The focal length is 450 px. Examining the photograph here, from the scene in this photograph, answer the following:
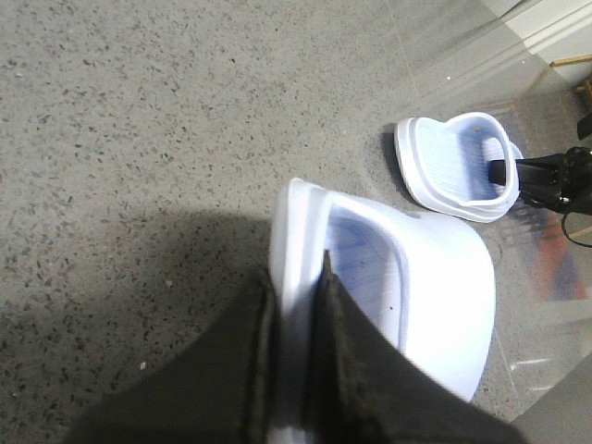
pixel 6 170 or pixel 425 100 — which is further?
pixel 425 100

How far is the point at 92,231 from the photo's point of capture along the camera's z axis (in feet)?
0.601

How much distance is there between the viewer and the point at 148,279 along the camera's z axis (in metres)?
0.193

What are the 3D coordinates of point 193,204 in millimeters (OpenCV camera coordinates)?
(-51, 2, 223)

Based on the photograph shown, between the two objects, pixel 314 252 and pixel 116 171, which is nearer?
pixel 314 252

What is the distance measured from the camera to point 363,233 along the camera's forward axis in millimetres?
166

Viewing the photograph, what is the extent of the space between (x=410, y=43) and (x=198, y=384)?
1.690 ft

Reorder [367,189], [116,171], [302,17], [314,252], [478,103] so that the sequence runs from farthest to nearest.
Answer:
[478,103], [302,17], [367,189], [116,171], [314,252]

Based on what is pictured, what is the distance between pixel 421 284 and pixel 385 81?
1.026 ft

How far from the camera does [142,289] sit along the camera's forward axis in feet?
0.621

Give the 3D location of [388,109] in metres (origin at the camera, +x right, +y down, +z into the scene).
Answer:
(0.083, -0.084, 0.415)

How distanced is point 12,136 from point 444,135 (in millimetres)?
357

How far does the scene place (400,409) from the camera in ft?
0.206

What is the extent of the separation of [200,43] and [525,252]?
44.9cm

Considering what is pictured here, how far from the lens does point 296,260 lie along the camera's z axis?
4.78 inches

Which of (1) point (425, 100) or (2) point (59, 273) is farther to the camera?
(1) point (425, 100)

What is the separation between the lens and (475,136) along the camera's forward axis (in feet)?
1.581

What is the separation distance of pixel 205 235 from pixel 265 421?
150 mm

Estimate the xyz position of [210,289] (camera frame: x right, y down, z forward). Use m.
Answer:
(-0.040, 0.041, 0.212)

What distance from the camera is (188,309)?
201 mm

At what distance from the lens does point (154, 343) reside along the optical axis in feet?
0.607

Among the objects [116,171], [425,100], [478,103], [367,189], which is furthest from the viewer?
[478,103]

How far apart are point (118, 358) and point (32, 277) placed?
43 millimetres
